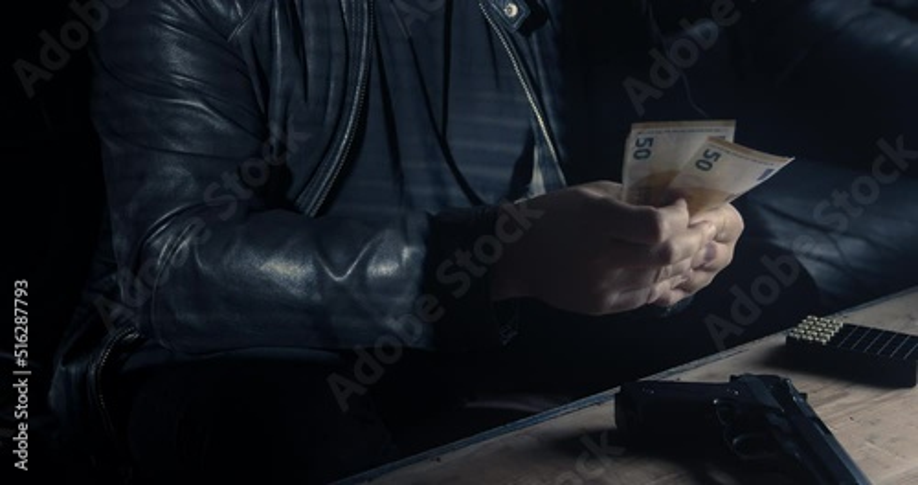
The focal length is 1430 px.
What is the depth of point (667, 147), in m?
1.053
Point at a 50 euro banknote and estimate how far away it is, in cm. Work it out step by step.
Position in the image: (722, 173)
Edge pixels: (667, 191), (790, 157)
Apparent span = sqrt((790 - 667)^2 + (191 - 157)^2) = 128 px
Real span ≈ 9.5 cm
Depth = focal length * real span / apparent span = 1430 * 9.5 / 128 = 106.1 cm
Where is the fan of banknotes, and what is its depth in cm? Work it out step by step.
Position in the image: (693, 164)
Edge pixels: (625, 164), (786, 164)
Apparent span = 786 - 625 = 161 px
Real span ≈ 12.0 cm
Depth = focal length * real span / apparent span = 1430 * 12.0 / 161 = 106.6 cm
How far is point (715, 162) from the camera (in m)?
1.052
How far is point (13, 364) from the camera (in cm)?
137.2
